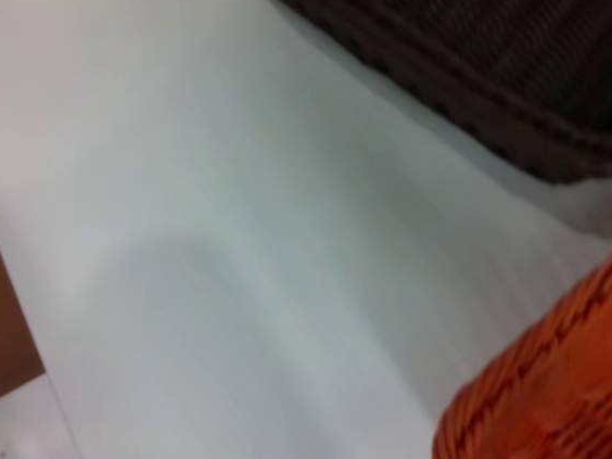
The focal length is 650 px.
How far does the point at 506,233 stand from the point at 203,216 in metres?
0.165

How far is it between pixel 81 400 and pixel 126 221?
0.318 ft

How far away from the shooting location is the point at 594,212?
1.157 feet

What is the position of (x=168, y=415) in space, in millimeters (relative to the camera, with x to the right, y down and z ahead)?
(-67, 91, 326)

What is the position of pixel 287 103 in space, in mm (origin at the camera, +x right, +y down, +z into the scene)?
(-11, -75, 391)

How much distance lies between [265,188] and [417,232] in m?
0.088

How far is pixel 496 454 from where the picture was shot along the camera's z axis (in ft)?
0.872

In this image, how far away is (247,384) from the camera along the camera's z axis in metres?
0.329

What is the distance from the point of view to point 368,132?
380mm

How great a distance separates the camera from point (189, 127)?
1.277 feet

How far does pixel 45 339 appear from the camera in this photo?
0.345 m

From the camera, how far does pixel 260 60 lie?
1.327ft

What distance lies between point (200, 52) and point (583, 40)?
0.228 metres

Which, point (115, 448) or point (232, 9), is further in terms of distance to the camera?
point (232, 9)

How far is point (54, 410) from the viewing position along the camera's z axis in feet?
1.084

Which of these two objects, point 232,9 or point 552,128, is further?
point 232,9

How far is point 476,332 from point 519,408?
3.22 inches

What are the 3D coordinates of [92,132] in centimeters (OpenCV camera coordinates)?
(-12.5, -5.7, 39.2)

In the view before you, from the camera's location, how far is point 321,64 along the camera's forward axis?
0.400 m

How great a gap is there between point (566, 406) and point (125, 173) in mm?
260
